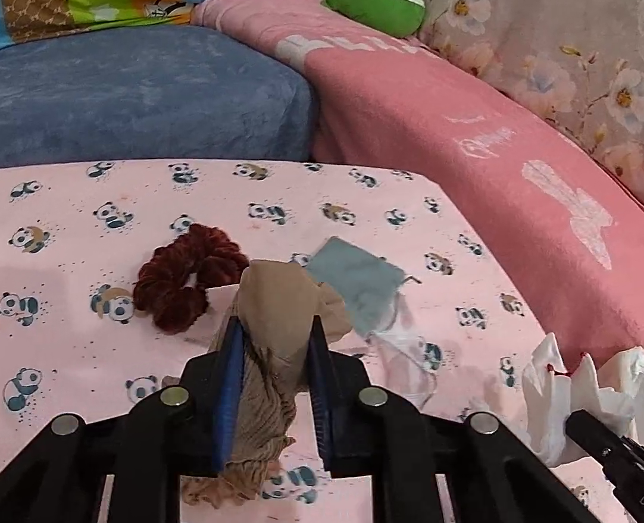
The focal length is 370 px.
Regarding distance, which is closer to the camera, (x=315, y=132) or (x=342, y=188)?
(x=342, y=188)

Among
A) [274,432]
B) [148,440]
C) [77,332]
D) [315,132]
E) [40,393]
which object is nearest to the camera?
[148,440]

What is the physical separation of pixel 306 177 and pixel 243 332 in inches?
11.98

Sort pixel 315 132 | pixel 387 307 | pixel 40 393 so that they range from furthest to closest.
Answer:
1. pixel 315 132
2. pixel 387 307
3. pixel 40 393

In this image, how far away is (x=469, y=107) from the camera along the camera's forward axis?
0.660 meters

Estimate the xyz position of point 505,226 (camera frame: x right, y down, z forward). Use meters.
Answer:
(0.265, -0.045, 0.480)

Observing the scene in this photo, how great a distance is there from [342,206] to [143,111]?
293mm

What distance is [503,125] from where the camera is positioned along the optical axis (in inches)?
26.44

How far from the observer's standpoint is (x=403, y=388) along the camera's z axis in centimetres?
24.6

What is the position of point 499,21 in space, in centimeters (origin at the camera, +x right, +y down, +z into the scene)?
(56.1, -69.2, 82.9)

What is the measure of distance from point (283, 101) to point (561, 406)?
59.7cm

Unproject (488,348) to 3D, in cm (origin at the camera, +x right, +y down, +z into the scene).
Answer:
(15.6, 8.2, 31.0)

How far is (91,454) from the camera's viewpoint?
58mm

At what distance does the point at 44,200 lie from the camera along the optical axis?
253mm

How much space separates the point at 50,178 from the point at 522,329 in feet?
1.635

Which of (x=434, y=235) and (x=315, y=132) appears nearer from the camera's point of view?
(x=434, y=235)

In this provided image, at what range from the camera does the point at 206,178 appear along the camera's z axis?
0.336 metres

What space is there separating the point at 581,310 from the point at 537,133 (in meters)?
0.518

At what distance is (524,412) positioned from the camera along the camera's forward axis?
27.3 centimetres

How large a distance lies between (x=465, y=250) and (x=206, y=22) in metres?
0.765

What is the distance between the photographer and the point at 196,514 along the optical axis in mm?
157

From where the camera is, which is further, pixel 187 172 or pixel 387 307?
pixel 187 172

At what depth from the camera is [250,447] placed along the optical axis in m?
0.124
